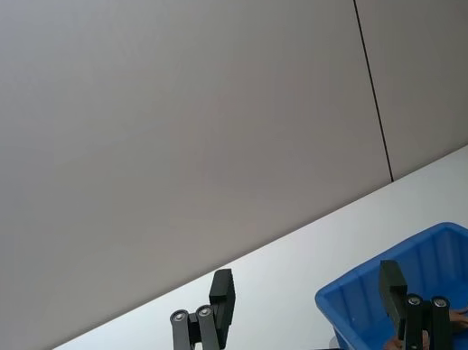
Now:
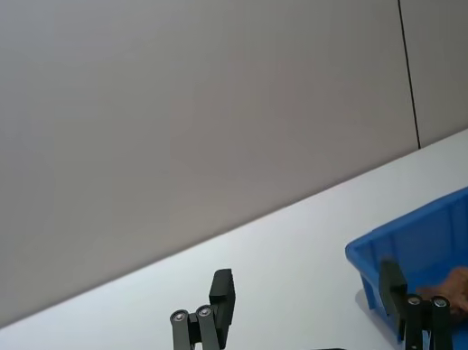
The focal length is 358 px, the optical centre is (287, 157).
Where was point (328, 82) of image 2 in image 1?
[298, 122]
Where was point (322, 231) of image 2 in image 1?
[297, 272]
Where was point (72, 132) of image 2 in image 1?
[38, 183]
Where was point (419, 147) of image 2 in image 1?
[392, 180]
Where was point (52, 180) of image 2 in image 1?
[16, 234]
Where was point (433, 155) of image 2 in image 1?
[405, 188]
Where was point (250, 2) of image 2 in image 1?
[218, 48]
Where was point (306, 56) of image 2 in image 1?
[276, 98]
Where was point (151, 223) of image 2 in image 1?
[122, 272]
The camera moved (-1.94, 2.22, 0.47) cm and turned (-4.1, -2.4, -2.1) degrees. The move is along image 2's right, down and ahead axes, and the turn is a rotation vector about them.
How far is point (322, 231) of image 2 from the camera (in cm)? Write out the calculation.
Same point in image 1: (297, 272)
Lens distortion: small
Corrected for the turn = (297, 272) rotated by (4.1, 2.4, 2.1) degrees = (308, 245)
Shift in x = 308 - 322 = -14 px
Pixels from centre = 308 - 287 = 21 px
Depth = (focal length * move right - pixels from centre * move ahead) / shift = (358 * (-1.94) - 21 * 0.47) / (-14) = (-694.52 - 9.87) / (-14) = -704.39 / (-14) = 50.3 cm
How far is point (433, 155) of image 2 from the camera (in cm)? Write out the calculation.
Same point in image 1: (405, 188)
Lens distortion: small
Corrected for the turn = (405, 188) rotated by (4.1, 2.4, 2.1) degrees = (421, 167)
Shift in x = 421 - 433 = -12 px
Pixels from centre = 421 - 287 = 134 px
Depth = (focal length * move right - pixels from centre * move ahead) / shift = (358 * (-1.94) - 134 * 0.47) / (-12) = (-694.52 - 62.98) / (-12) = -757.5 / (-12) = 63.1 cm
